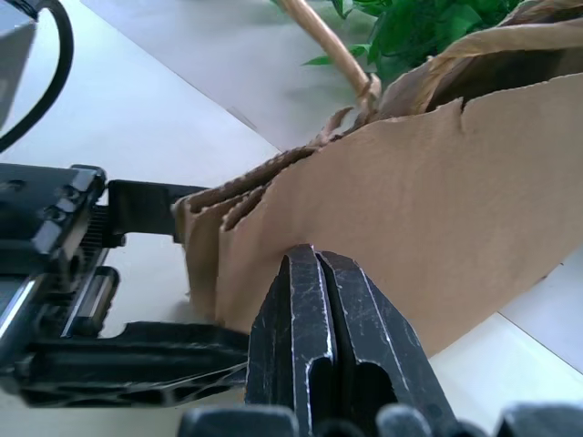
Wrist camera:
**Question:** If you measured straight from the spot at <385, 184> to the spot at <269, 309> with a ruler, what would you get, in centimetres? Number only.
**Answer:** 5.4

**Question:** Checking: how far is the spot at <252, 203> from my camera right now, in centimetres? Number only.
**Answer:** 9.3

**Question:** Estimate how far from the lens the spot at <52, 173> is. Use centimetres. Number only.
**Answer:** 12.0

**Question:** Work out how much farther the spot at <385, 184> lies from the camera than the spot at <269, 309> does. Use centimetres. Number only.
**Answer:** 3.2

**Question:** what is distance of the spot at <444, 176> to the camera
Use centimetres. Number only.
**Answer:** 11.0

